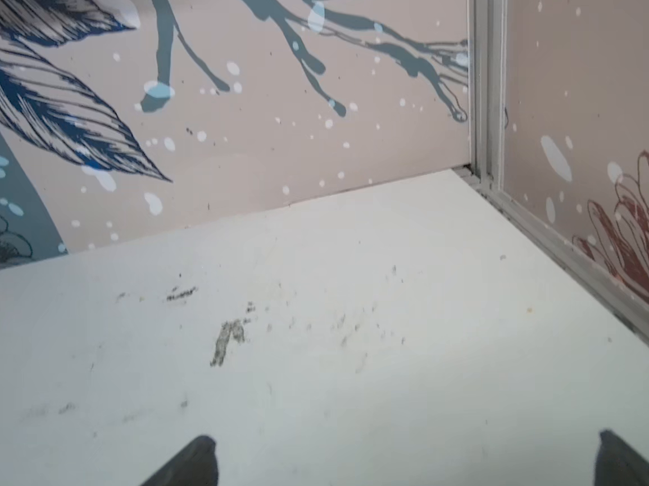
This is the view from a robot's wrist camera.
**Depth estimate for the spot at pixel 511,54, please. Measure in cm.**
42.7 cm

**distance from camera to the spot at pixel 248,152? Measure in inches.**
20.8 in

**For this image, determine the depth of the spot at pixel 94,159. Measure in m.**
0.523 m

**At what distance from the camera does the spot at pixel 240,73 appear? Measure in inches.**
19.2 in

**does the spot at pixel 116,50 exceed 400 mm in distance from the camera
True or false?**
true

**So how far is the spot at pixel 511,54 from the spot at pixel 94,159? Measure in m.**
0.520 m

